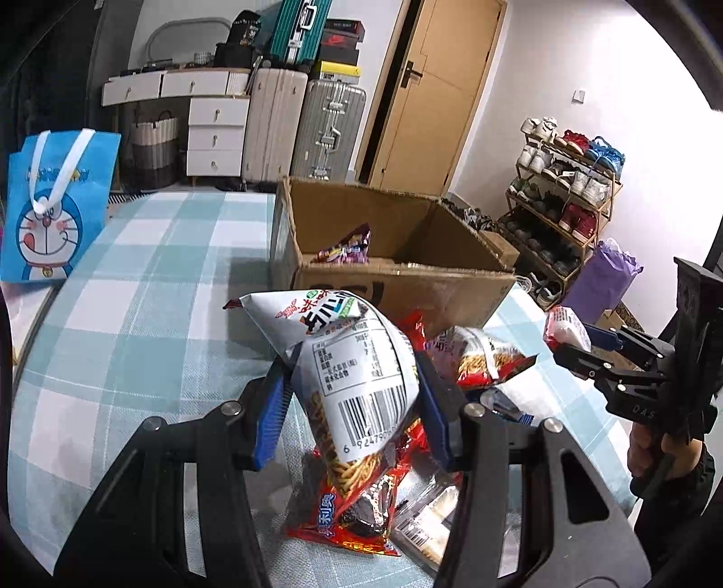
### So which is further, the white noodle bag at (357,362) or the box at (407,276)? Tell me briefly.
The box is further.

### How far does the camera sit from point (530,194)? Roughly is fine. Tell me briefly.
Estimated at 149 centimeters.

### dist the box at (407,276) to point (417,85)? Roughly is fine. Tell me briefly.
About 227 centimeters.

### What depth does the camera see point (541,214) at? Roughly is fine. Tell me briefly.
I'd estimate 140 centimeters.

